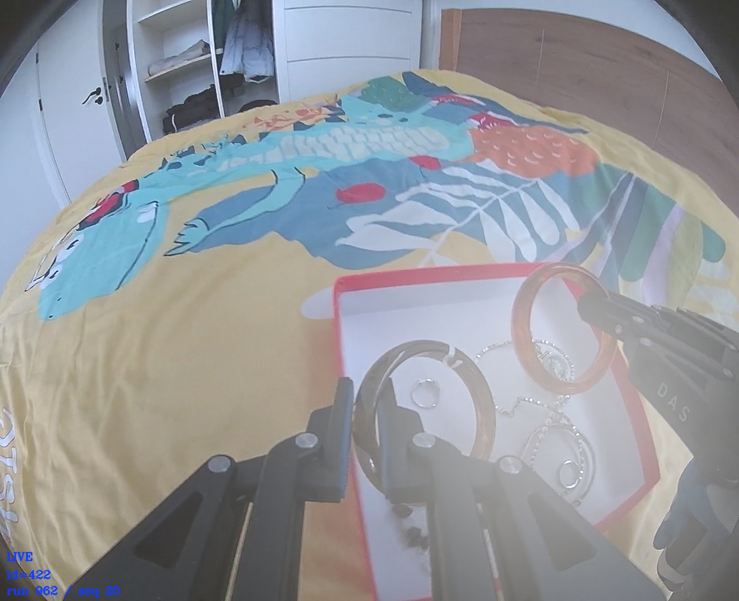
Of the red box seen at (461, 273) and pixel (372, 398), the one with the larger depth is the red box seen at (461, 273).
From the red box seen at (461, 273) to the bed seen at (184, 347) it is 22.8cm.
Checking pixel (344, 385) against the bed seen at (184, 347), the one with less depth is pixel (344, 385).
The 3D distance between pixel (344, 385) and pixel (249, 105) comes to 186.4cm.
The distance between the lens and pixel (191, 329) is 20.9cm.
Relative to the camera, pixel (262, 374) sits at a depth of 18.5cm.
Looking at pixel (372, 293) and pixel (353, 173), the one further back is pixel (353, 173).
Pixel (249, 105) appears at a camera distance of 127.3cm.
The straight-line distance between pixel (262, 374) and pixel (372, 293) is 9.7cm.
